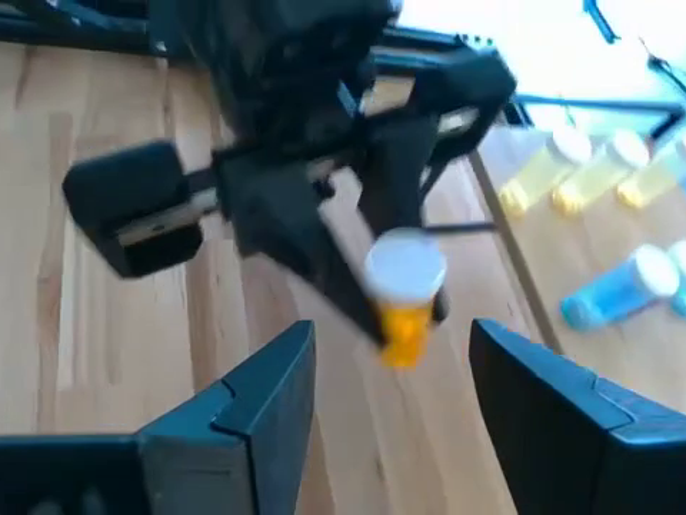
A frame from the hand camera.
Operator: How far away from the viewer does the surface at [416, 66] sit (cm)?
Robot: 56.4 centimetres.
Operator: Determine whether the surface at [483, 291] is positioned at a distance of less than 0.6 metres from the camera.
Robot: Yes.
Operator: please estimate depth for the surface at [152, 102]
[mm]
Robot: 445 millimetres.
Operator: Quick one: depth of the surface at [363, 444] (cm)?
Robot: 35.1 centimetres.
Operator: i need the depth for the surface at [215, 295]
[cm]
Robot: 37.5 centimetres.
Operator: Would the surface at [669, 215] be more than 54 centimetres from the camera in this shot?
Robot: No.
